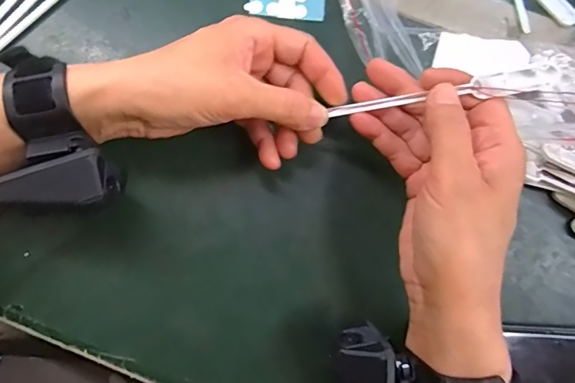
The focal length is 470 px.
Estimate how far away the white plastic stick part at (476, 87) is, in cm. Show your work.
Opposite edges: (328, 118), (546, 70)
Real size ~ 12.9 cm
Size in pixels = sqrt((546 - 328)**2 + (118 - 70)**2) = 223 px
Depth = focal length * real size / size in pixels = 470 * 12.9 / 223 = 27.2 cm
